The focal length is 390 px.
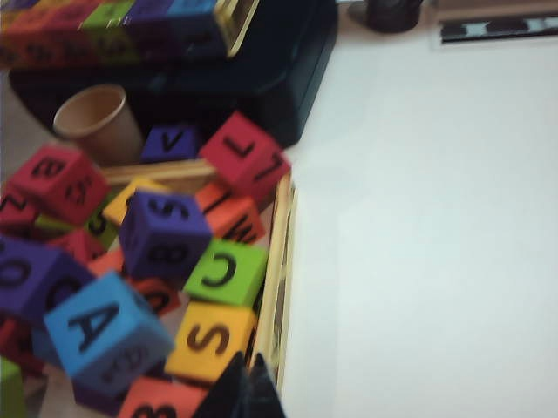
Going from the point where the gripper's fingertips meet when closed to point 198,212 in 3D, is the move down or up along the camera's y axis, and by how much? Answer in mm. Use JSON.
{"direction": "up", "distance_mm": 36}

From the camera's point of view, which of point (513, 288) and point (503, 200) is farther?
point (503, 200)

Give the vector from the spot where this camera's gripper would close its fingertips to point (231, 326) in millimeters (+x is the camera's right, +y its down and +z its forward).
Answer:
(-29, 43, 183)

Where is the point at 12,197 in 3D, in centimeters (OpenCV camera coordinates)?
(-28.2, -1.3, 40.9)

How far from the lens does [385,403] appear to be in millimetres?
277

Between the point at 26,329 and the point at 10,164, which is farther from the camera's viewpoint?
the point at 10,164

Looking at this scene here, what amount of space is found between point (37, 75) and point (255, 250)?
379 millimetres

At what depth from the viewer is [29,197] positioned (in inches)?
13.93

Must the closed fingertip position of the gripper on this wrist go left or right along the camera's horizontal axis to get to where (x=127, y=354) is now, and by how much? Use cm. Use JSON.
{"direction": "left", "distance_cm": 8.9}

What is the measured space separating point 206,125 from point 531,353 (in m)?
0.362

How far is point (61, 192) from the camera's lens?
1.129 feet

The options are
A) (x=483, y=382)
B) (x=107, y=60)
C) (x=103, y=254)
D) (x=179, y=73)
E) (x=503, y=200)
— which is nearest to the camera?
(x=483, y=382)

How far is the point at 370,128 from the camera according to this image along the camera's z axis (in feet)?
1.492

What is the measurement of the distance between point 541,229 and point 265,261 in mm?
237

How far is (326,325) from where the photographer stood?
0.320 metres

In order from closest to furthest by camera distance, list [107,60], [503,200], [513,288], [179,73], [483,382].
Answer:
[483,382]
[513,288]
[503,200]
[179,73]
[107,60]

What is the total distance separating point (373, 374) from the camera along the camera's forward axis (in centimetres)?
29.0

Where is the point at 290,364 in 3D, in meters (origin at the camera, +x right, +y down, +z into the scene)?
(0.003, 0.119, 0.306)

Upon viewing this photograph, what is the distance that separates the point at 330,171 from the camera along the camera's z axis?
42.4cm

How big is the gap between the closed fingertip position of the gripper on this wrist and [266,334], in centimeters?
18.5

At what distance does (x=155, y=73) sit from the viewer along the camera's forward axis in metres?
0.437

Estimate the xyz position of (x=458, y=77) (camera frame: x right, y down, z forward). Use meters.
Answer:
(0.208, -0.161, 0.482)

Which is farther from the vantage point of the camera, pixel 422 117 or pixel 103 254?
pixel 422 117

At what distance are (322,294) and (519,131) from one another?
27.1 cm

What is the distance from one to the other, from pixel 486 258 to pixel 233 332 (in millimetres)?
216

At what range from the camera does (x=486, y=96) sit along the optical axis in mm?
452

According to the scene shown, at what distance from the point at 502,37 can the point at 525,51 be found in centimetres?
4.0
